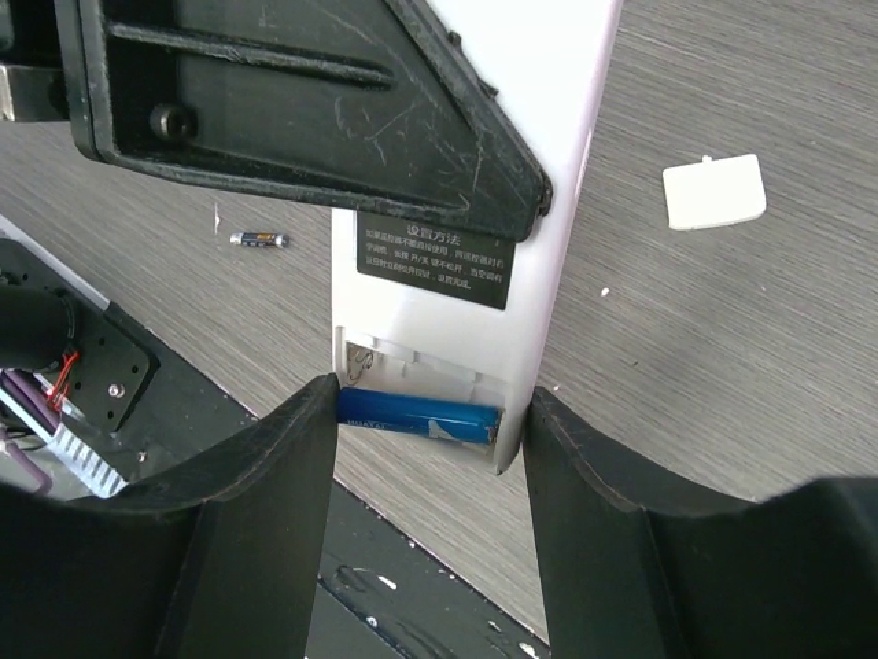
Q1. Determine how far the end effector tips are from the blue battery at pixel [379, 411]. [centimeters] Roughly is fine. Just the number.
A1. 2

